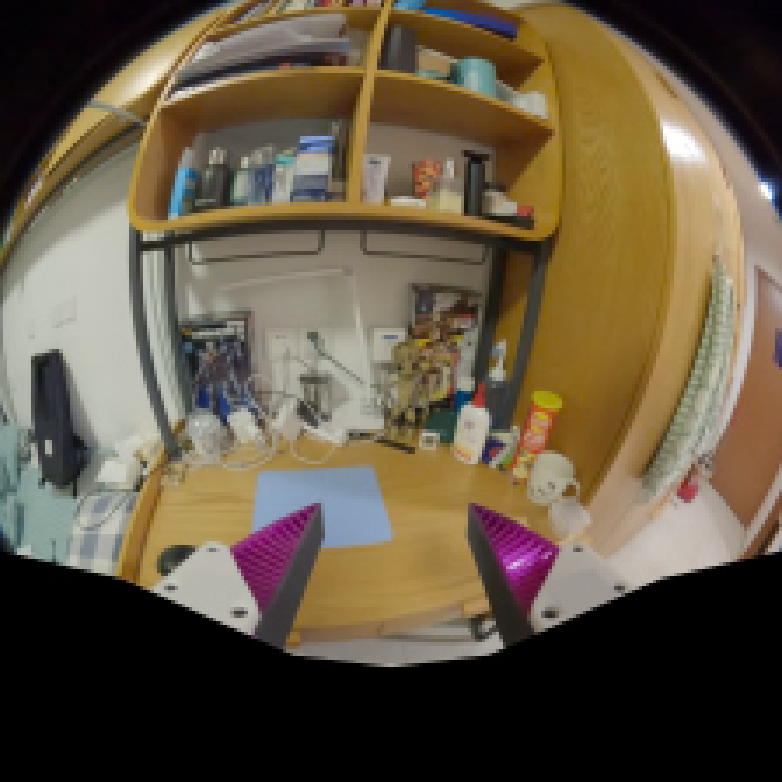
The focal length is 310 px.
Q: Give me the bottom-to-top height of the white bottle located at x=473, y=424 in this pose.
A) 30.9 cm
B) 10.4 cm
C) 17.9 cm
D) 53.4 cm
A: C
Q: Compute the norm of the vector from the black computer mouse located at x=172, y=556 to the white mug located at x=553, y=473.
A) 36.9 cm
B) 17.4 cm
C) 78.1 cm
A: C
